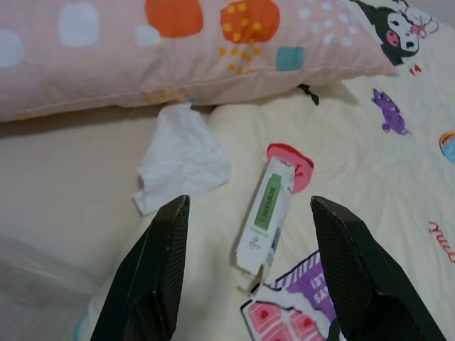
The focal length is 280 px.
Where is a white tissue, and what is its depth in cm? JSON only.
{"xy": [185, 161], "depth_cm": 29.6}
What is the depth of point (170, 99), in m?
0.332
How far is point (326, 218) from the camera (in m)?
0.098
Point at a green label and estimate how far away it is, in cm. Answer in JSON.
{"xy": [272, 190], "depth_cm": 32.1}
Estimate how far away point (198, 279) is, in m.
0.275
